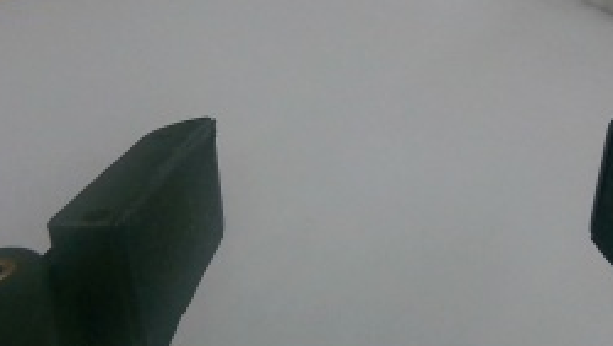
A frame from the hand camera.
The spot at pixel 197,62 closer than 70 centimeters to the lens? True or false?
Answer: true
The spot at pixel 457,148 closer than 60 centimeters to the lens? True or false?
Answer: true
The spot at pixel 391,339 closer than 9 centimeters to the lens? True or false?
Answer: false
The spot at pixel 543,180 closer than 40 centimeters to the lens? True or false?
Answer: true
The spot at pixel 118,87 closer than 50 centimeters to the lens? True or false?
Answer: true
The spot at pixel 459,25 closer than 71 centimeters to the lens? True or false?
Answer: true
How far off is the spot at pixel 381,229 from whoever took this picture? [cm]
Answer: 22 centimeters
